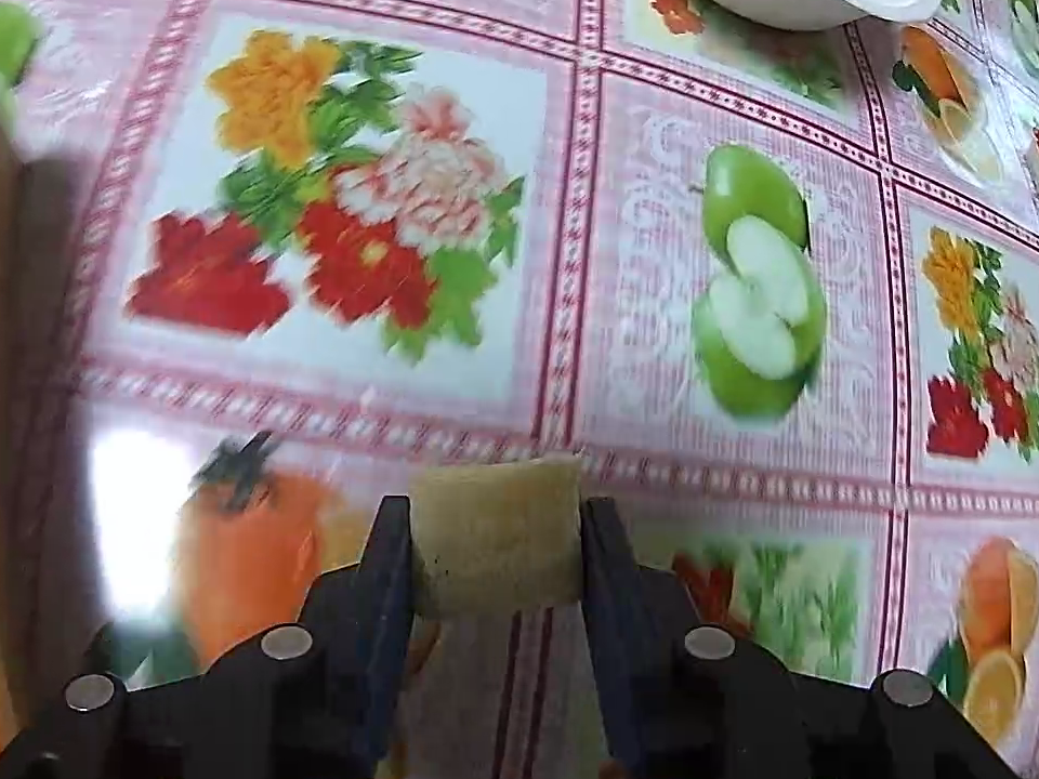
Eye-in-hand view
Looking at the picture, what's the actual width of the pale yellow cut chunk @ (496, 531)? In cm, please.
Something like 2.7 cm.
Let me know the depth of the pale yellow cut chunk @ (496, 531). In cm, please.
About 10.5 cm from the camera.
